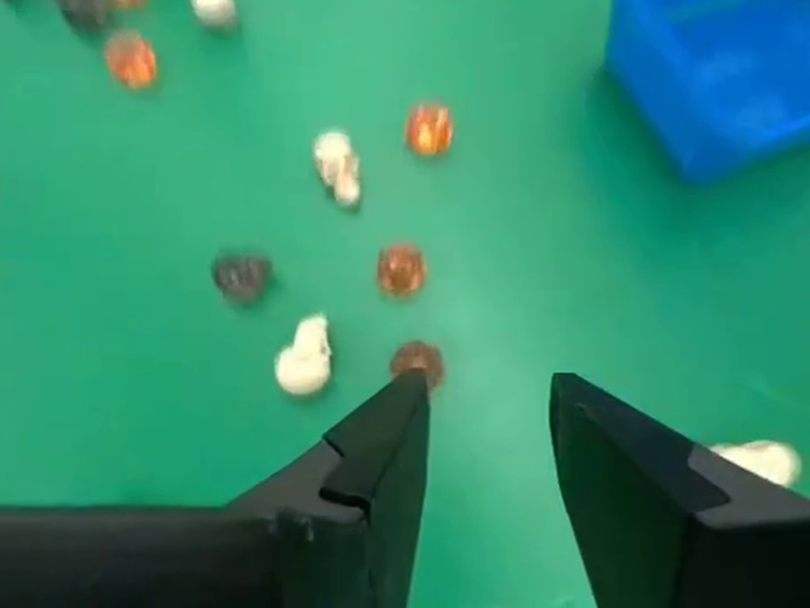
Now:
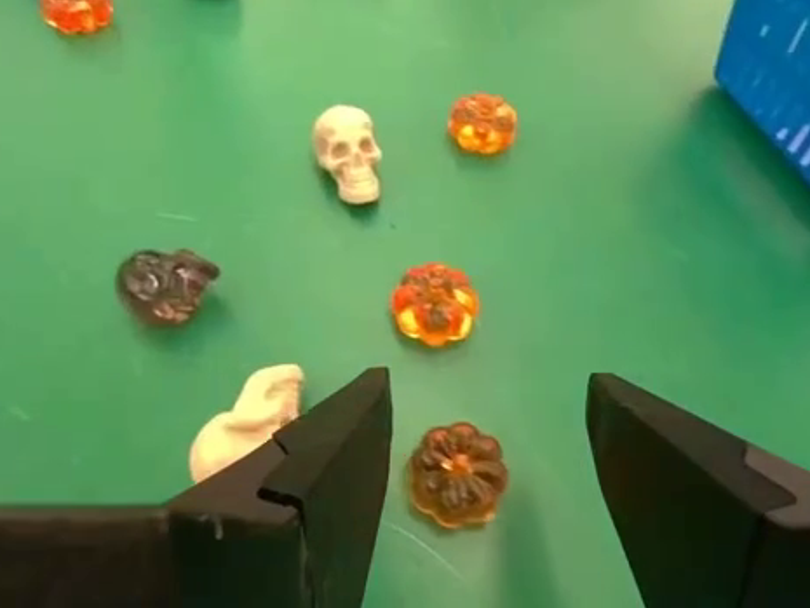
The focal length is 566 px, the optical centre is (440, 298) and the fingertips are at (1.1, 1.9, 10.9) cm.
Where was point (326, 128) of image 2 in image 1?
[322, 153]
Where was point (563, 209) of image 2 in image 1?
[487, 192]
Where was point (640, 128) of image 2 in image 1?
[546, 114]
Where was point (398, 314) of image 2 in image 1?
[379, 278]
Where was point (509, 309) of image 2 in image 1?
[454, 273]
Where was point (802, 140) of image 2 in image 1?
[660, 120]
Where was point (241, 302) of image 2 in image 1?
[285, 278]
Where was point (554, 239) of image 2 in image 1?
[480, 216]
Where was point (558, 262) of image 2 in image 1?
[482, 233]
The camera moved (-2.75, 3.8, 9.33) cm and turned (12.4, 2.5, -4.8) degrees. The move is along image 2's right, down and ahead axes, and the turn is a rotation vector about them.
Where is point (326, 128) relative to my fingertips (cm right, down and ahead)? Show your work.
Match in image 1: (322, 153)
Lens distortion: small
With the camera's turn undone = (322, 153) rotated by (-12.4, -2.5, 4.8) degrees = (307, 268)
Disparity in y = 268 - 128 = 140 px
Pixels from centre = 268 - 298 = -30 px
Depth = (focal length * move down - pixels from centre * move ahead) / disparity = (566 * 3.8 - (-30) * 9.33) / 140 = (2150.8 - (-279.9)) / 140 = 2430.7 / 140 = 17.4 cm
Right of the camera = (x - centre x) * depth / focal length = (326 - 440) * 17.4 / 566 = -3.5 cm
Down from the camera = (y - centre y) * depth / focal length = (128 - 298) * 17.4 / 566 = -5.2 cm
Offset = (right, down, depth) - fingertips = (-3.5, -5.2, 17.4) - (1.1, 1.9, 10.9) = (-4.6, -7.1, 6.5) cm
Is that point where the fingertips would close? no
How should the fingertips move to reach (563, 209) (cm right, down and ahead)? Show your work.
Match in image 1: (487, 192)
Lens distortion: small
With the camera's turn undone = (487, 192) rotated by (-12.4, -2.5, 4.8) degrees = (465, 319)
Disparity in y = 319 - 209 = 110 px
Pixels from centre = 319 - 298 = 21 px
Depth = (focal length * move down - pixels from centre * move ahead) / disparity = (566 * 3.8 - 21 * 9.33) / 110 = (2150.8 - 195.93) / 110 = 1954.87 / 110 = 17.8 cm
Right of the camera = (x - centre x) * depth / focal length = (563 - 440) * 17.8 / 566 = 3.9 cm
Down from the camera = (y - centre y) * depth / focal length = (209 - 298) * 17.8 / 566 = -2.8 cm
Offset = (right, down, depth) - fingertips = (3.9, -2.8, 17.8) - (1.1, 1.9, 10.9) = (2.8, -4.7, 6.9) cm
Is that point where the fingertips would close? no
